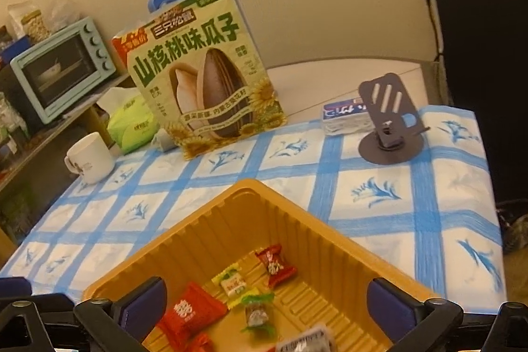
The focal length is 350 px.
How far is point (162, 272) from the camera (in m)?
0.338
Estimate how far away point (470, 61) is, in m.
0.694
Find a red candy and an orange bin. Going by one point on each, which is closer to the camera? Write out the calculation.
Red candy: at (196, 310), depth ≈ 31.0 cm
Orange bin: at (248, 219), depth ≈ 36.6 cm
Compare the depths: 31.0 < 36.6
Closer: red candy
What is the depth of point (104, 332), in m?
0.073
